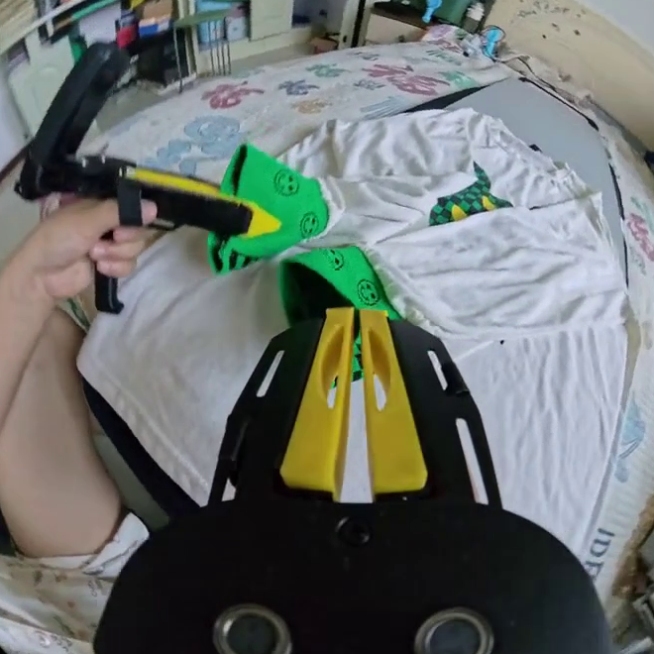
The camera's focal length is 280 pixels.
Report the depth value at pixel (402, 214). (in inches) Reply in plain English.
Pixel (402, 214) sits about 36.6 in away.
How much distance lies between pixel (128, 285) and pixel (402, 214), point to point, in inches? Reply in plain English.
About 39.4 in, straight-line.
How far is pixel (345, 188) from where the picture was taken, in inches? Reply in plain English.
Roughly 39.1 in.
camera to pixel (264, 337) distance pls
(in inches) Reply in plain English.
Pixel (264, 337) sits about 30.5 in away.
